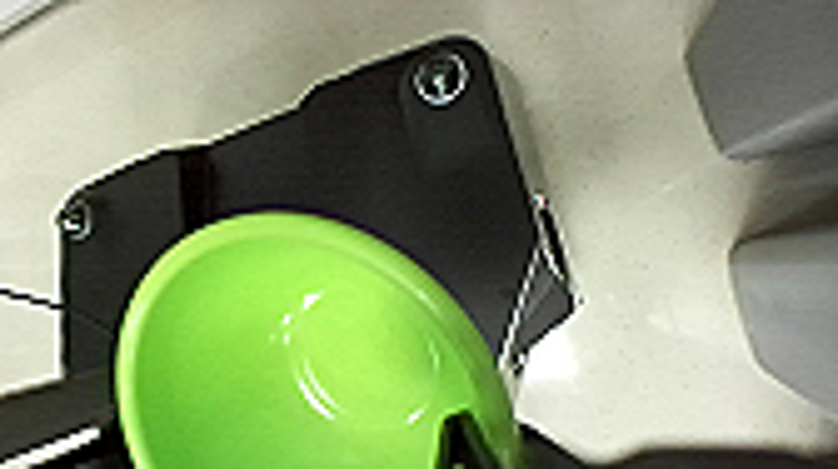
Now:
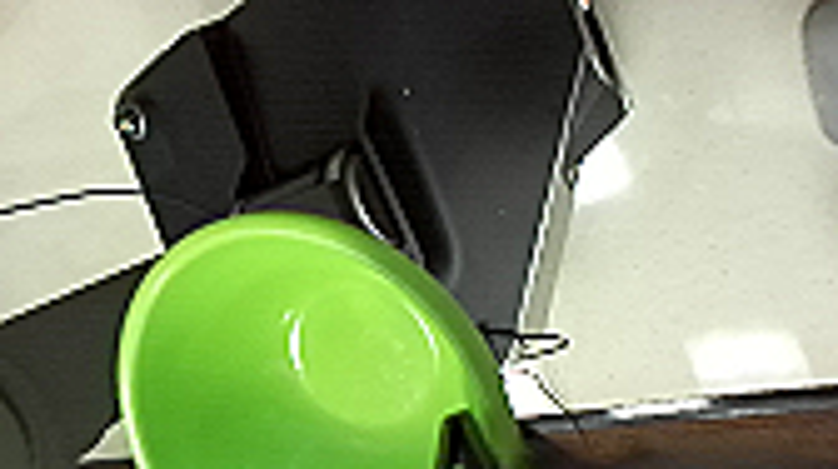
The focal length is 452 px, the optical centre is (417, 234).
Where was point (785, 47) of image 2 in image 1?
[716, 273]
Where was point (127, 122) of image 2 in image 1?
[71, 220]
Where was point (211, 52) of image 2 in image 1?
[183, 171]
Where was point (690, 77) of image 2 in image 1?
[634, 284]
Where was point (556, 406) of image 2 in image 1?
out of view
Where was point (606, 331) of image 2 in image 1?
out of view
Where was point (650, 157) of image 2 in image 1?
[596, 353]
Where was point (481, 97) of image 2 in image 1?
[437, 267]
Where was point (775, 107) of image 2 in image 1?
[710, 326]
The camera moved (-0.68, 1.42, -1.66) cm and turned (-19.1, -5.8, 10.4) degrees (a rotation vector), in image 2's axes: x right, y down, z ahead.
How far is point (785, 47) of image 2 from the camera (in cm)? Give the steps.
Match in image 1: (716, 273)
Lens distortion: small
Corrected for the turn = (716, 273) rotated by (19.1, 5.8, -10.4) degrees = (792, 50)
Parallax in x = 792 − 785 = 7 px, too small to triangulate
Depth ≈ 59.8 cm
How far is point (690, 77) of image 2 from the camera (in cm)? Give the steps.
Match in image 1: (634, 284)
Lens distortion: small
Corrected for the turn = (634, 284) rotated by (19.1, 5.8, -10.4) degrees = (694, 82)
Parallax in y = 82 − 77 = 5 px, too small to triangulate
Depth ≈ 64.5 cm
